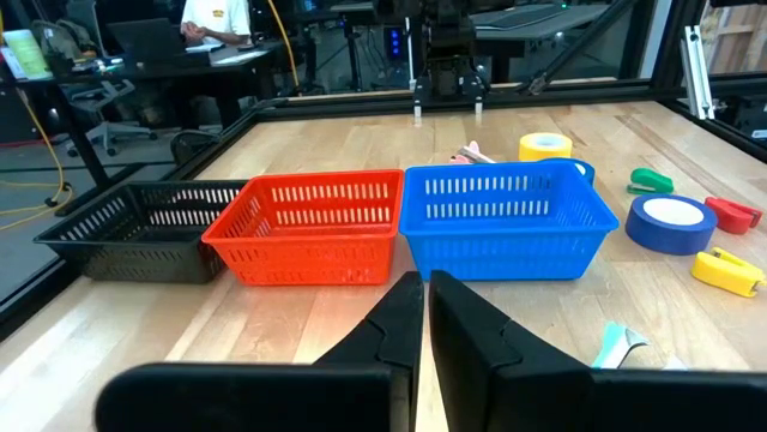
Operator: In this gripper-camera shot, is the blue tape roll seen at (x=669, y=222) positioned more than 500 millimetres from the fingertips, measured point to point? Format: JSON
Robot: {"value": false}
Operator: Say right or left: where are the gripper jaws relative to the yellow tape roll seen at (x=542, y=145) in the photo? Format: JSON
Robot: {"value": "left"}
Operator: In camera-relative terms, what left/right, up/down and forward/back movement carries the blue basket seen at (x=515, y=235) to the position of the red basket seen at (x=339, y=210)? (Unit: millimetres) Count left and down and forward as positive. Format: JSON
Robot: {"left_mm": 140, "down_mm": -21, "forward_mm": 116}
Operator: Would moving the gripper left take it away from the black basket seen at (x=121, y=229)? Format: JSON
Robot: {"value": false}
